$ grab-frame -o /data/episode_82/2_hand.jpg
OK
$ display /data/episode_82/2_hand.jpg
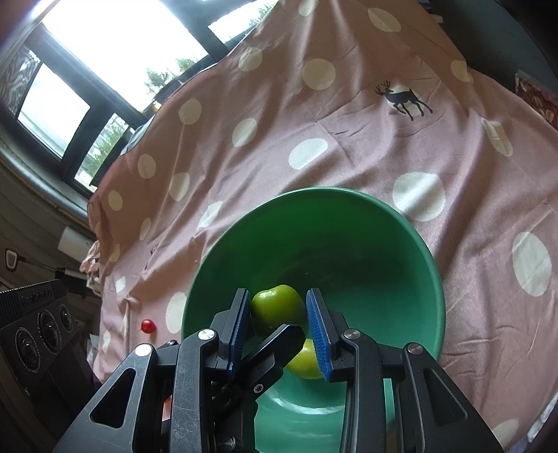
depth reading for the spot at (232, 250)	21.0cm
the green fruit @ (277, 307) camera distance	10.7cm
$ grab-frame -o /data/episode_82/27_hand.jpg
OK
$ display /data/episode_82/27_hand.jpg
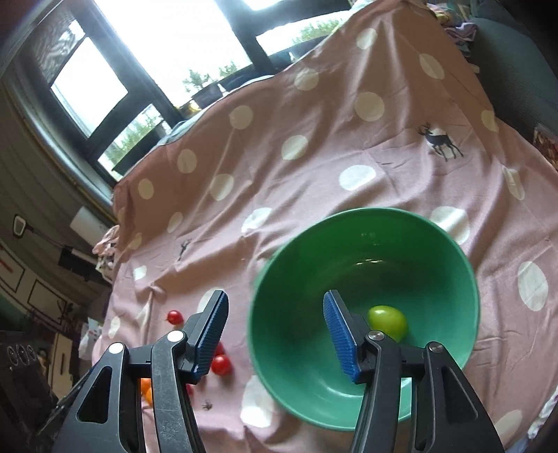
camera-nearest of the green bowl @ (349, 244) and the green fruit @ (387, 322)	the green fruit
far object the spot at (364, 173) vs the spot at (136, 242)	the spot at (136, 242)
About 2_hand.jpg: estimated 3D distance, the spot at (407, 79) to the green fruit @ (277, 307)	40.7cm
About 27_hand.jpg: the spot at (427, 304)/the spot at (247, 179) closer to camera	the spot at (427, 304)
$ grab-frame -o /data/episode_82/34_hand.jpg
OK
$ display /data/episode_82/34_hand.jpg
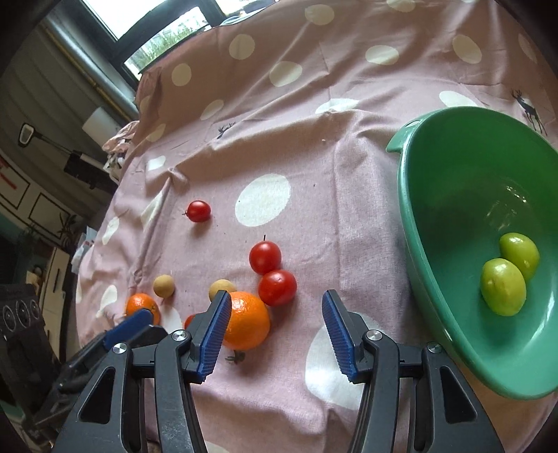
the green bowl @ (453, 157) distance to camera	12.5cm
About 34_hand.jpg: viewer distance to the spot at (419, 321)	11.0cm
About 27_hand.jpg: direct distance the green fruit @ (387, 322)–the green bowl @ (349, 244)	9.8cm
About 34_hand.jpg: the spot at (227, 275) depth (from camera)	20.9cm
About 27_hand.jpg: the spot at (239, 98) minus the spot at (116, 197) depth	-11.4cm
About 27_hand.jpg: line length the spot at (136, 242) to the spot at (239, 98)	56.0cm
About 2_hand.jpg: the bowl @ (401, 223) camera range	11.4cm
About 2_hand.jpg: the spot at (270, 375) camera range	8.2cm
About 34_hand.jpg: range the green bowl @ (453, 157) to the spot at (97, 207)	241.2cm
